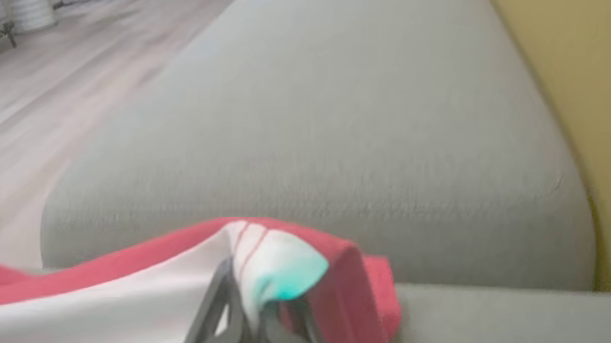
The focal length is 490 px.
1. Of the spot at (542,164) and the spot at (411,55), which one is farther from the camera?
The spot at (411,55).
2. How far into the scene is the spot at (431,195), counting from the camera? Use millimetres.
Approximately 431 millimetres.
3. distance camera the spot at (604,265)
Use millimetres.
Approximately 456 millimetres.
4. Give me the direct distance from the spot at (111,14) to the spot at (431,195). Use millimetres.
Approximately 3228 millimetres.
